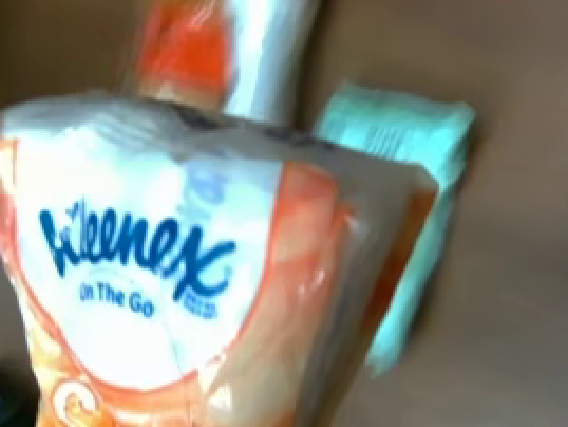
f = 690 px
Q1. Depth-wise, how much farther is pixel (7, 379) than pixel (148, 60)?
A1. Roughly 18.6 cm.

